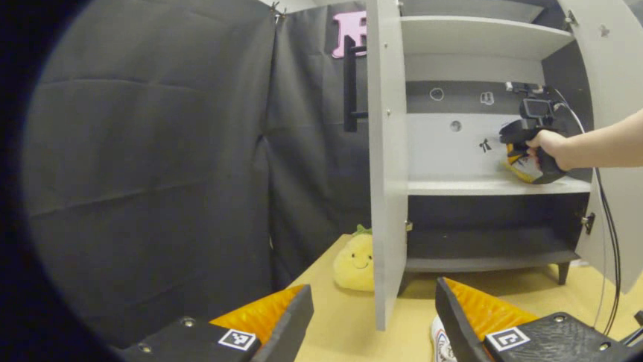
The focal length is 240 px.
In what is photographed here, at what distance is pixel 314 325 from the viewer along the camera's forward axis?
45.0 cm

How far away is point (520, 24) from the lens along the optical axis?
284mm

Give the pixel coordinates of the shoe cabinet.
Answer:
(479, 122)

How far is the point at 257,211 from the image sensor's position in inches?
37.52

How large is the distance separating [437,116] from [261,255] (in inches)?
34.58

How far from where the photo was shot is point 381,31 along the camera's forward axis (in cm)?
21.3

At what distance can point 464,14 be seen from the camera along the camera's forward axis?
1.637 ft

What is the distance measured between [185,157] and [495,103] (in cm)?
112.6

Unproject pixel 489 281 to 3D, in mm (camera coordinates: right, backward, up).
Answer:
(438, -480, -331)

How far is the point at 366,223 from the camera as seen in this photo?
3.073ft

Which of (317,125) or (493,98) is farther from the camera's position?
(317,125)

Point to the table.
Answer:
(360, 353)

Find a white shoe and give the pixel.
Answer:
(444,349)

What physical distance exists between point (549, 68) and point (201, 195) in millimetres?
1363

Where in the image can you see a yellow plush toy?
(353, 263)

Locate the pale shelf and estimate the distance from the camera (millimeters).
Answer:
(464, 185), 446 millimeters

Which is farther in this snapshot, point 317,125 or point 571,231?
point 317,125

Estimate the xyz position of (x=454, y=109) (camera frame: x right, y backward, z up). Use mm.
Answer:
(388, -599, 245)

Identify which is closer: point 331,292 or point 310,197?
point 331,292

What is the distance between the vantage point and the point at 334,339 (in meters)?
0.394

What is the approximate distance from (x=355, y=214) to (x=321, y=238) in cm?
21.1

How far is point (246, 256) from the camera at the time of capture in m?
0.926
